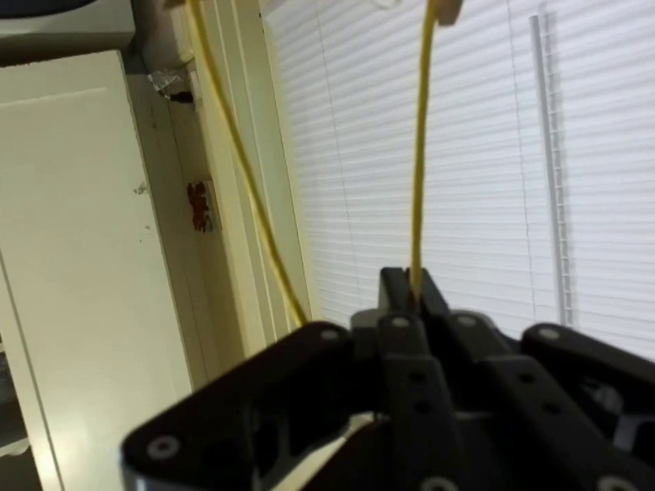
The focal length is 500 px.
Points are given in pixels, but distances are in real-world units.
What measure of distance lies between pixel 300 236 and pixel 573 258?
2.088 feet

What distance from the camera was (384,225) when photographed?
34.37 inches

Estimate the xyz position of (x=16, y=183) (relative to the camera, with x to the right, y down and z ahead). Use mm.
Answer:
(-686, -138, 1082)

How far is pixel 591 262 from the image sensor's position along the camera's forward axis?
23.08 inches

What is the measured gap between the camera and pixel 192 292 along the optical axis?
54.35 inches

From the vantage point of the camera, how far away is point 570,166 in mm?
579

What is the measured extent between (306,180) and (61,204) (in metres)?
0.549

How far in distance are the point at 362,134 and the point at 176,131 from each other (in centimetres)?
65.5

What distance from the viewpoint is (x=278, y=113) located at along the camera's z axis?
3.571 ft

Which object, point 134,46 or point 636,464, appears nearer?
point 636,464

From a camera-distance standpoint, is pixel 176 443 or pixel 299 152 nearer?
pixel 176 443

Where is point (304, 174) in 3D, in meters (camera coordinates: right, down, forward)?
(-0.049, -0.148, 1.050)

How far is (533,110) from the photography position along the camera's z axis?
59.7cm

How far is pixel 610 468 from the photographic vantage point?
7.4 centimetres

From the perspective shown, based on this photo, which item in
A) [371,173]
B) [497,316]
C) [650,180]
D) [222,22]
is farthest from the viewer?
[222,22]

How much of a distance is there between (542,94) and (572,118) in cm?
4.5

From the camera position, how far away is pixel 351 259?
98.3 centimetres

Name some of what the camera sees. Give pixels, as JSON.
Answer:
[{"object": "handle", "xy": [421, 137]}]
